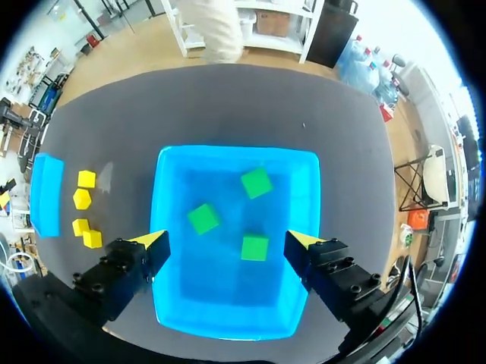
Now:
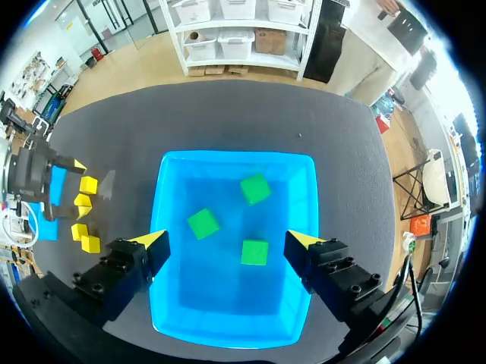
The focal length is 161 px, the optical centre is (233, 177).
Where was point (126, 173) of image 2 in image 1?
[124, 166]
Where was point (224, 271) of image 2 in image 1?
[224, 264]
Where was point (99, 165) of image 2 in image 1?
[97, 158]
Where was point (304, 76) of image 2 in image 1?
[307, 59]
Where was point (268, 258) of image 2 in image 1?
[268, 254]
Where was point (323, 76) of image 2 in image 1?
[328, 61]
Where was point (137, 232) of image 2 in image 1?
[138, 227]
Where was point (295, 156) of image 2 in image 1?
[299, 154]
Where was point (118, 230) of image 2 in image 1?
[119, 225]
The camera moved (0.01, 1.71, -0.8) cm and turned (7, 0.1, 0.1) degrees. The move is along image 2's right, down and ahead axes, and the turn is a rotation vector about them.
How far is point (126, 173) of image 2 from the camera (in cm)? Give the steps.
Same point in image 1: (124, 166)
Lens distortion: too large to triangulate
Estimated depth ≈ 24.9 cm
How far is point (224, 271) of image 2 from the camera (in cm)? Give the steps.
Same point in image 1: (224, 264)
Lens distortion: too large to triangulate
Estimated depth ≈ 19.3 cm
